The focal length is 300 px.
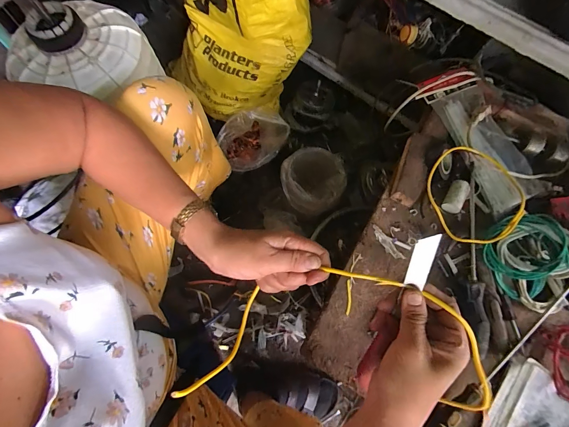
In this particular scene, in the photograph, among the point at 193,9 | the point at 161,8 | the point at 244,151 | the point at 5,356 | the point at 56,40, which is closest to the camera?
the point at 5,356

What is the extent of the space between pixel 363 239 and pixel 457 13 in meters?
0.48

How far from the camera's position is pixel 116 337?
0.900ft

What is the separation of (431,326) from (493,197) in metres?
0.34

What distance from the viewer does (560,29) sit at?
19.69 inches

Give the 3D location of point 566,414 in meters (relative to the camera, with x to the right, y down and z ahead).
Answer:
(0.395, 0.281, 0.423)

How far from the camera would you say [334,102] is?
1.00 metres

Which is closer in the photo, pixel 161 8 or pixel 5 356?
pixel 5 356

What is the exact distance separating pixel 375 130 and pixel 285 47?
1.307ft

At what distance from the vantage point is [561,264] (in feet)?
1.43

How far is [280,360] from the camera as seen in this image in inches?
29.94

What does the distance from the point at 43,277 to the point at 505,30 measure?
0.79m

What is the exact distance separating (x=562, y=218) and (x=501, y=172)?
12.2 centimetres

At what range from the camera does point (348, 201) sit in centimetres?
82.0

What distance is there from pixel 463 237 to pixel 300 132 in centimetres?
56.9

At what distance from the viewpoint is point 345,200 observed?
0.83 meters

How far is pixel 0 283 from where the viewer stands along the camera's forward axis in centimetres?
19.7

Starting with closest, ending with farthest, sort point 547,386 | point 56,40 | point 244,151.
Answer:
point 547,386, point 56,40, point 244,151

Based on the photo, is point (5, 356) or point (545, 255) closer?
point (5, 356)

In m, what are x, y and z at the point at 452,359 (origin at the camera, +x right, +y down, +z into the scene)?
(0.140, 0.121, 0.253)

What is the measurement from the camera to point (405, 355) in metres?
0.26

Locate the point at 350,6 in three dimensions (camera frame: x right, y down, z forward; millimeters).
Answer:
(173, -543, 795)
